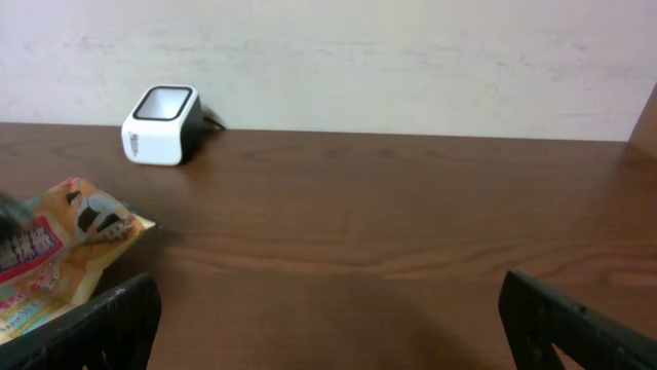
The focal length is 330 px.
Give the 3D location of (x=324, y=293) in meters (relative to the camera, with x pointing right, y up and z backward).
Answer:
(-0.001, -0.097, -0.294)

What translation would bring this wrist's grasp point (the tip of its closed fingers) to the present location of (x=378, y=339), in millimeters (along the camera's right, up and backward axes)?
(41, -86, -162)

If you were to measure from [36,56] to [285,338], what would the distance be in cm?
63.5

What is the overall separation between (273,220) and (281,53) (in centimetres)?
29.6

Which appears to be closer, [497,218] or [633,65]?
[497,218]

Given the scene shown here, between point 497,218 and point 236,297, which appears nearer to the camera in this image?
point 236,297

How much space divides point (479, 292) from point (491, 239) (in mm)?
82

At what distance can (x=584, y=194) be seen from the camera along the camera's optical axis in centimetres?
44.1

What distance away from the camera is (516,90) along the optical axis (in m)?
0.554

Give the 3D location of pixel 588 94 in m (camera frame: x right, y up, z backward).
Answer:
(0.442, 0.150, -0.554)

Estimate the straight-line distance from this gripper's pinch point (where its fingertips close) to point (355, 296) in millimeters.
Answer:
209

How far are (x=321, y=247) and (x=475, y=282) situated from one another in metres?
0.150

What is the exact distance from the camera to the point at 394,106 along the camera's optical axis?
574 mm

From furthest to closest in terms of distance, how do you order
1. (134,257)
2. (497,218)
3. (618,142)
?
1. (618,142)
2. (497,218)
3. (134,257)

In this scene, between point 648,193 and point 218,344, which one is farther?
point 648,193

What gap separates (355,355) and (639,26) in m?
0.636

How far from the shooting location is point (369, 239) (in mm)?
356

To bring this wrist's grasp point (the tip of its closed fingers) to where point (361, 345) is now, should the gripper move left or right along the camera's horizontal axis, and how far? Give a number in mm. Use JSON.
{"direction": "right", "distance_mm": 28}

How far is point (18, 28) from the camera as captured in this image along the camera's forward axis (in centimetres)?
53.1

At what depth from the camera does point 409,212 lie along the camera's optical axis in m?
0.401

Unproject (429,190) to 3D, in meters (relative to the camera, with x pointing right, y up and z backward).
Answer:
(0.139, -0.009, -0.443)

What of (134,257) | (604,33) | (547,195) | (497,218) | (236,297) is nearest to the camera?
(236,297)

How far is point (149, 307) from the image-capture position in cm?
8.6

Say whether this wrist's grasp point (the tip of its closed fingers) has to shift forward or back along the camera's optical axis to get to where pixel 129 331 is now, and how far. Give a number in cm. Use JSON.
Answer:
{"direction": "back", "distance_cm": 1.8}

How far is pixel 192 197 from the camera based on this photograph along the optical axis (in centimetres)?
41.8

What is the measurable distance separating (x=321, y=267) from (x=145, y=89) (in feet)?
1.532

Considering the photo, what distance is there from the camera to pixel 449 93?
55.9cm
